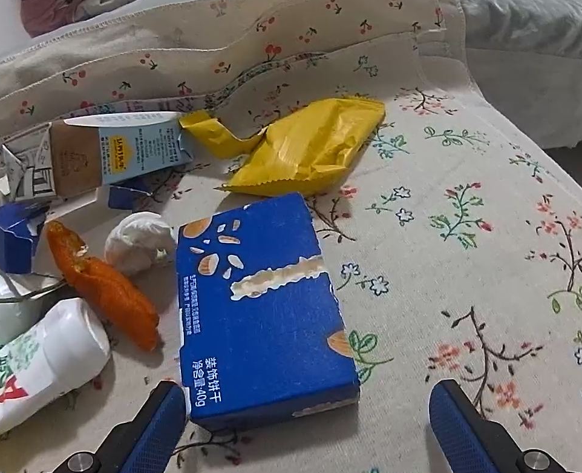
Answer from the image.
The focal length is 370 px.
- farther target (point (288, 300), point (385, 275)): Point (385, 275)
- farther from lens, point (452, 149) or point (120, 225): Point (452, 149)
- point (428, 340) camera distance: 13.6 cm
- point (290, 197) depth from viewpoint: 16.6 cm
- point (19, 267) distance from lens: 14.9 cm
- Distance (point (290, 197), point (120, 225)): 8.0 cm
